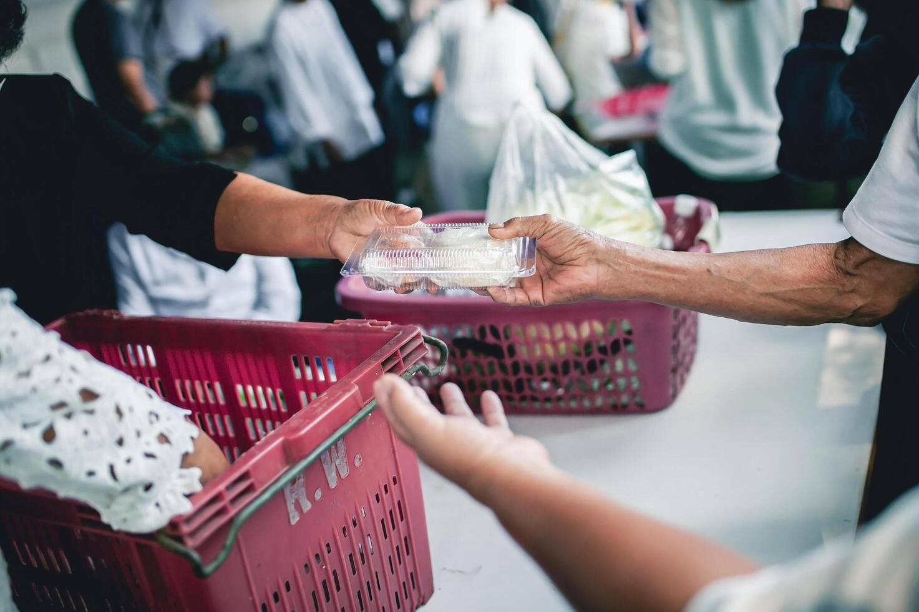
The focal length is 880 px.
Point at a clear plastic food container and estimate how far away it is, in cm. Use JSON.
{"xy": [441, 258], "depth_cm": 83.4}
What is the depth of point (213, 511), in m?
0.599
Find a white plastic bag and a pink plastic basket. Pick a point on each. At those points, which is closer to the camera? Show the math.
White plastic bag: pixel (571, 180), depth ≈ 106.2 cm
Pink plastic basket: pixel (553, 344), depth ≈ 94.8 cm
Depths: 94.8 < 106.2
Closer: pink plastic basket
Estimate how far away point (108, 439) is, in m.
0.593
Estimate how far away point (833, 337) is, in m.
1.081
